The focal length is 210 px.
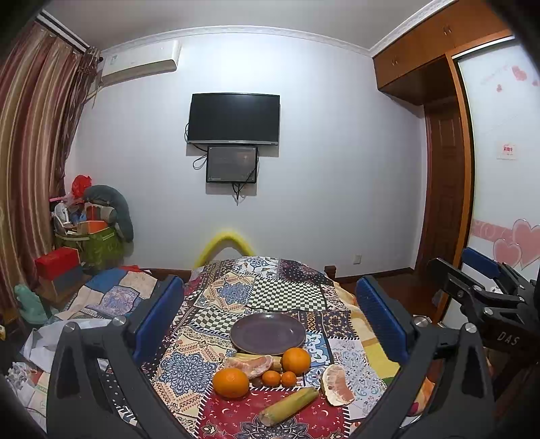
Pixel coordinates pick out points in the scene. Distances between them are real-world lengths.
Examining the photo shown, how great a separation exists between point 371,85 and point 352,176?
3.401ft

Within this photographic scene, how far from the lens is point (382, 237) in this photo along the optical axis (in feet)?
6.343

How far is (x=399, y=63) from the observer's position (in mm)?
1215

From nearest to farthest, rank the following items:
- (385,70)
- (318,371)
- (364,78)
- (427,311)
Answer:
(318,371) < (427,311) < (385,70) < (364,78)

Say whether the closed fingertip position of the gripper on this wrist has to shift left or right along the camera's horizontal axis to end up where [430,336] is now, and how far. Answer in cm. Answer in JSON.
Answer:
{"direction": "right", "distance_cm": 6.3}

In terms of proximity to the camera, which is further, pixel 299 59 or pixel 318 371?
pixel 299 59

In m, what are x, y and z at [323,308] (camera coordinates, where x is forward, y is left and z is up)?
(0.625, -0.176, -0.299)

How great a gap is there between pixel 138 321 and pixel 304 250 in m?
1.807

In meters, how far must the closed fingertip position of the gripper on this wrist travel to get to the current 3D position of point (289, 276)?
0.753

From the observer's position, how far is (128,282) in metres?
0.889

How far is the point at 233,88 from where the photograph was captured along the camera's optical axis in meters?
1.486

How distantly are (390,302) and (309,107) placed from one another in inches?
72.33

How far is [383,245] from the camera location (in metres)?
1.957

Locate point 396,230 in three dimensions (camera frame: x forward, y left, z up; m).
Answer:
(1.948, -1.353, -0.140)

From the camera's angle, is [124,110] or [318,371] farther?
[124,110]

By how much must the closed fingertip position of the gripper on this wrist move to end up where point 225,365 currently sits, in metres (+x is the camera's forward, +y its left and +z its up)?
(0.214, 0.094, -0.271)

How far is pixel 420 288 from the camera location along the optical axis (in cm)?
169.6

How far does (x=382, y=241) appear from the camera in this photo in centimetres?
194.4

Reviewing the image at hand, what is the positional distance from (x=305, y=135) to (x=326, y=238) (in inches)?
36.27

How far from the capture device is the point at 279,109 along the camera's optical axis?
1.508 metres

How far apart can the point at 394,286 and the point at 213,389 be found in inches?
83.24

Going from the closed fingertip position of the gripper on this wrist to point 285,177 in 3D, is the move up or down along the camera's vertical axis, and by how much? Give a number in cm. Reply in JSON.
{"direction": "up", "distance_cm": 36.8}

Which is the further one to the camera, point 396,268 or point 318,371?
point 396,268

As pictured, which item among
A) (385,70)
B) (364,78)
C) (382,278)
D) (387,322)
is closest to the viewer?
(387,322)

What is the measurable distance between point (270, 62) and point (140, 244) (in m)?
1.996

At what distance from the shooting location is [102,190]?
130.4 centimetres

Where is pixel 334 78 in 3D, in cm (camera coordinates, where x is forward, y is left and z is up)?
(157.4, -60.4, 131.5)
